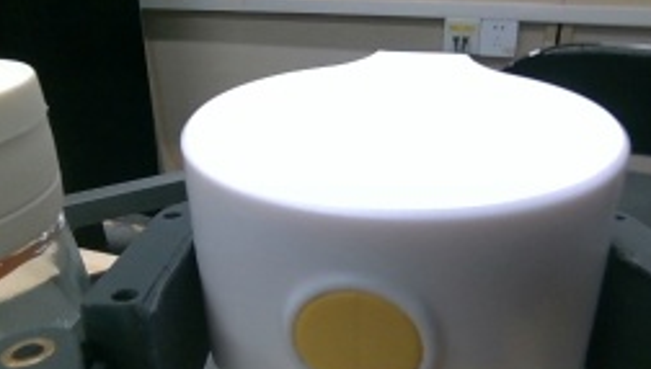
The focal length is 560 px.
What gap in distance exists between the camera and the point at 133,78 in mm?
1448

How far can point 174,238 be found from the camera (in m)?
0.090

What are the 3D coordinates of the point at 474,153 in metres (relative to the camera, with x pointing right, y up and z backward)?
(0.018, 0.004, -0.068)

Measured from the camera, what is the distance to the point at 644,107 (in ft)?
2.479

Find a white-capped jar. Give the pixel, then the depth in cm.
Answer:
(406,279), 6.2 cm

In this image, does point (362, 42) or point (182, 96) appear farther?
point (182, 96)

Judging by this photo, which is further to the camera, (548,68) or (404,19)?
(404,19)

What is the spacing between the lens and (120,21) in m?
1.394

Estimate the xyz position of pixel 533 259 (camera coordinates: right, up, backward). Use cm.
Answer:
(2.4, -0.9, -6.3)

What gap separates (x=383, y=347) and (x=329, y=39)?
60.14 inches

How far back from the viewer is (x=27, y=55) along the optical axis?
1.471 meters

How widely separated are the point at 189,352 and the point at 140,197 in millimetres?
290

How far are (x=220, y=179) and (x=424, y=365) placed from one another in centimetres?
3.3

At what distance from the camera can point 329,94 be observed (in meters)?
0.086

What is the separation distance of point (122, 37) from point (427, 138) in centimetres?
147.7

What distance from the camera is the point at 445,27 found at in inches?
54.94

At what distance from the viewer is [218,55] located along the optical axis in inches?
66.54
